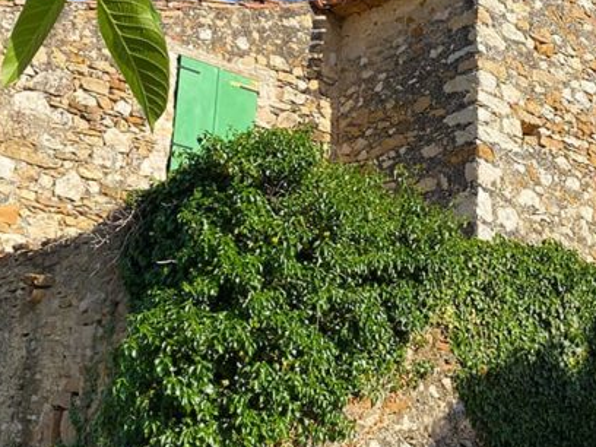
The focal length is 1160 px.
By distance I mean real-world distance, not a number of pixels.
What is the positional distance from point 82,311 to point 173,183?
110cm

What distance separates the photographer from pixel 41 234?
31.5 ft

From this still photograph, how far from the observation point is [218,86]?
10.4 m

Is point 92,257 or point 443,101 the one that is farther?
point 443,101

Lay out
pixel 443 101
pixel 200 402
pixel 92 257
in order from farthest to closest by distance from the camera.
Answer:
pixel 443 101 → pixel 92 257 → pixel 200 402

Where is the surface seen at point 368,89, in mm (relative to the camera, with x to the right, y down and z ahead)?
(650, -1224, 10572)

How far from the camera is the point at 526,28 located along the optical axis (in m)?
10.0

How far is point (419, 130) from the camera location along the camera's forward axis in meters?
9.89

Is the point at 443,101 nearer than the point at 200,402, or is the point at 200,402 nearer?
the point at 200,402

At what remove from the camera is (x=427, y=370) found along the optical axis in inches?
303

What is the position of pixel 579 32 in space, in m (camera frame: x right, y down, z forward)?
(2.60, -1.76, 10.50)

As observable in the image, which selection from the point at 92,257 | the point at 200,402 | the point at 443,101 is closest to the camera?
the point at 200,402

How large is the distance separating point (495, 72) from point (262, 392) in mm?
4057

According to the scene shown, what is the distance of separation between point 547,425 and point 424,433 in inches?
48.9

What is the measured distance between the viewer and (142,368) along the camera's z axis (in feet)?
22.2

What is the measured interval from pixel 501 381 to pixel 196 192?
257 centimetres

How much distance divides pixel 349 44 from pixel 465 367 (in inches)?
163

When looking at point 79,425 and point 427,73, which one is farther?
point 427,73

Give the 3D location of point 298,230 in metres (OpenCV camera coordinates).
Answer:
(0.01, 0.04, 7.31)

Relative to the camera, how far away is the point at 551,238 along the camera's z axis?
30.8 feet

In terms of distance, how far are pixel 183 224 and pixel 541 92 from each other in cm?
409

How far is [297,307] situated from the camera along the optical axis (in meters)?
7.13

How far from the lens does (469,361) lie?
7951 millimetres
